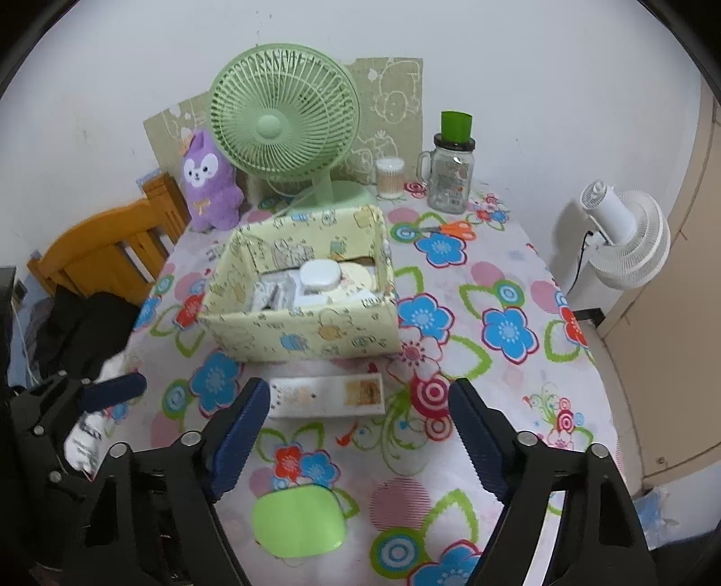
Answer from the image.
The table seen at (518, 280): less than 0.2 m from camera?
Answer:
no
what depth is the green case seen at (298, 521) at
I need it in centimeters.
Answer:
20.1 cm
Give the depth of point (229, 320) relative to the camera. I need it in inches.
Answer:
9.6 in
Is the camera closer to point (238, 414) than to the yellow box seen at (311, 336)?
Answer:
yes
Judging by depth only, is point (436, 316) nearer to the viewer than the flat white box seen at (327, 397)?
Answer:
no
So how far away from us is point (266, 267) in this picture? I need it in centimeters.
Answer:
38.4 cm
